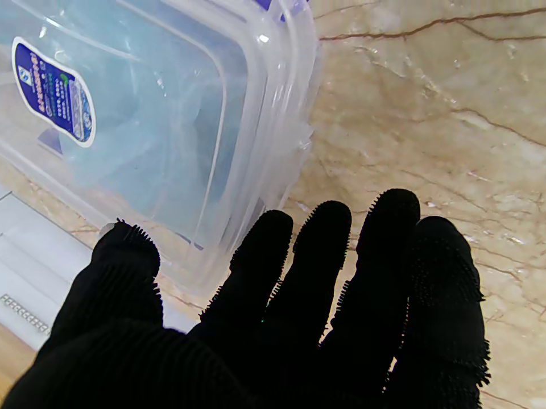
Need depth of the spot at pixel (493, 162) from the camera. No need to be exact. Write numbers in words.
Fifteen centimetres.
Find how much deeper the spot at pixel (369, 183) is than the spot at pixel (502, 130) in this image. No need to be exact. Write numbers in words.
Four centimetres.
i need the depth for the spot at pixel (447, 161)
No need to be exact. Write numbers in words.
Sixteen centimetres.
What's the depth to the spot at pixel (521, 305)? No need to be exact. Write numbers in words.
Eighteen centimetres.
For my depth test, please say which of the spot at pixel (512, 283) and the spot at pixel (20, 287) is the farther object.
The spot at pixel (20, 287).
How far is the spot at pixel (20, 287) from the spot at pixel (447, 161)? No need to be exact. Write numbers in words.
Forty-five centimetres.
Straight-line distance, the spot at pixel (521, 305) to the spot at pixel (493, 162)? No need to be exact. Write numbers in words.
Nine centimetres.
